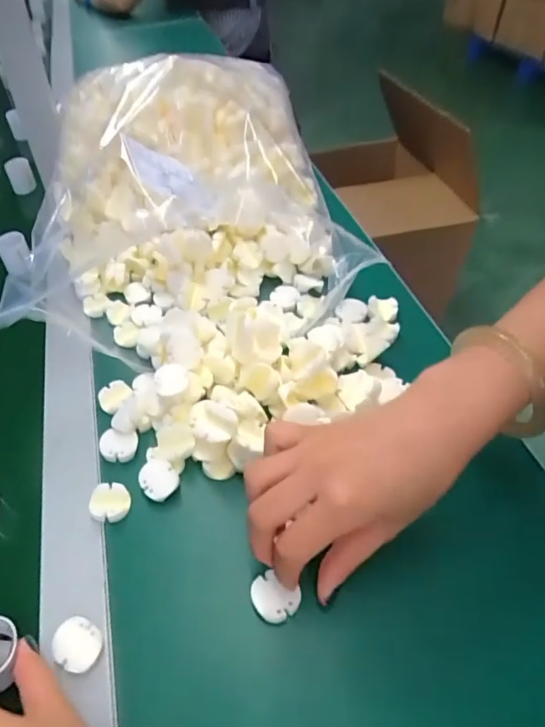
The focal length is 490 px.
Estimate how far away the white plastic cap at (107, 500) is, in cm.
33.0
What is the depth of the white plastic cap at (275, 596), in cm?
28.3
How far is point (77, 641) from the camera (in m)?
0.272
